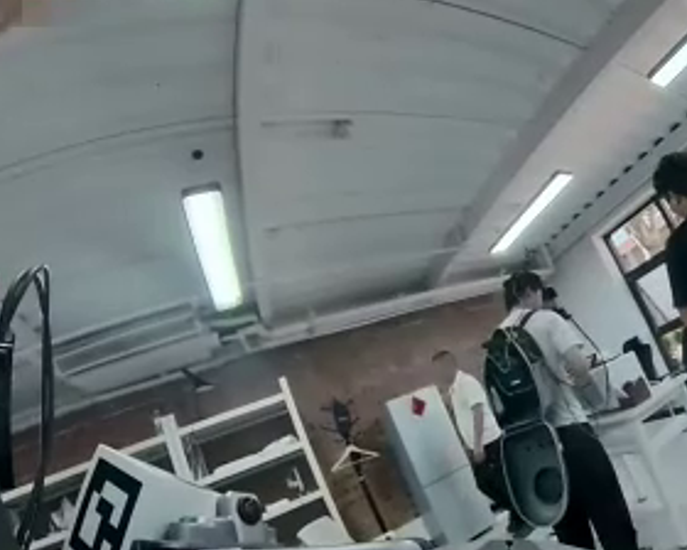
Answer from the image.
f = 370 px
From where the picture was taken, the spot at pixel [506, 359] is about 1.4 m away.
The camera is separated from the spot at pixel [656, 202] by 3.2 m.
Measured from the camera, the farther of the spot at pixel [310, 96] and the spot at pixel [381, 168] is the spot at pixel [381, 168].
Between the spot at pixel [369, 72] and the spot at pixel [511, 259], the lens is nearest to the spot at pixel [369, 72].
